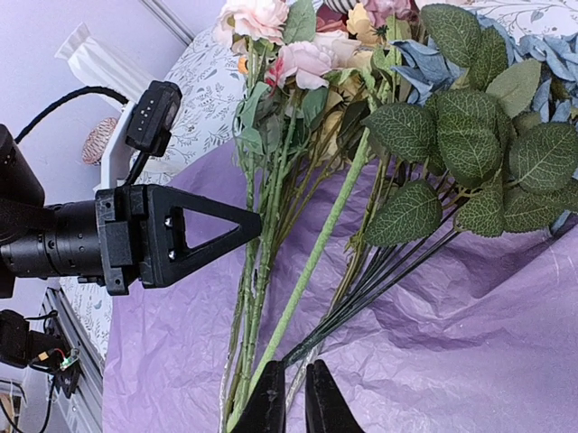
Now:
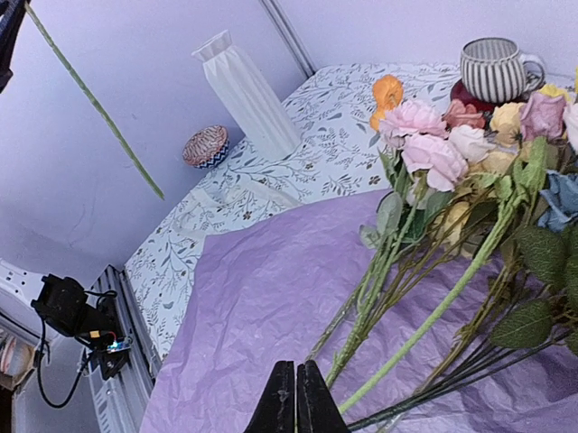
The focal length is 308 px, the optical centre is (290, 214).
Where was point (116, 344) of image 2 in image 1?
[66, 359]
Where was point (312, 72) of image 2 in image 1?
[191, 40]
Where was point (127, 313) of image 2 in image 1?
[72, 327]
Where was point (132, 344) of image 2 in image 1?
[80, 354]
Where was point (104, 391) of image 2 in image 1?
[71, 409]
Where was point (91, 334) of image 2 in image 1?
[40, 357]
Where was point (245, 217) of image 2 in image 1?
hidden
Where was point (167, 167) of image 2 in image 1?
[71, 174]
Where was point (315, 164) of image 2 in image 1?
[196, 125]
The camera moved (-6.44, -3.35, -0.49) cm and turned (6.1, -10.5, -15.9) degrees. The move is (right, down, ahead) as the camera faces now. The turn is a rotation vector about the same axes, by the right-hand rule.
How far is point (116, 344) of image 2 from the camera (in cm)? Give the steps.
Match in image 1: (66, 359)
Lens distortion: too large to triangulate
Depth ≈ 42.0 cm
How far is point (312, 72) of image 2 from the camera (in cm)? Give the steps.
Match in image 1: (191, 40)
Lens distortion: too large to triangulate
Depth ≈ 79.4 cm
